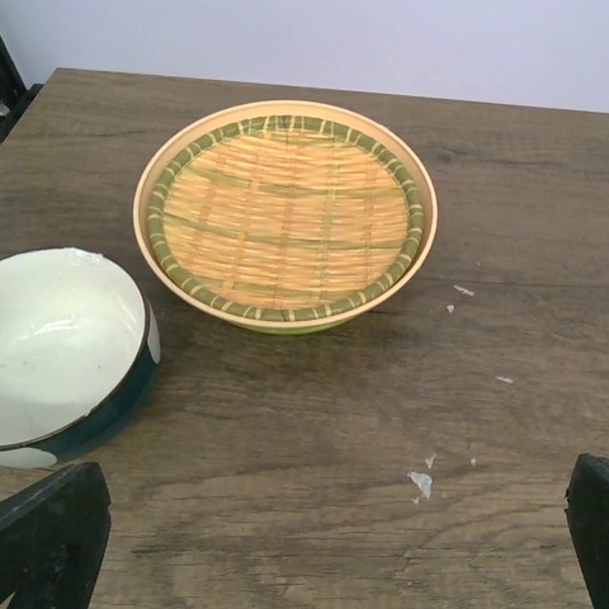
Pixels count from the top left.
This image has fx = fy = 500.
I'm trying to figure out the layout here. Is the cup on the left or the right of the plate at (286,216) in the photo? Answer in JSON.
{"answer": "left"}
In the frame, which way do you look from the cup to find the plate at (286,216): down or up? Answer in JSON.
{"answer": "up"}
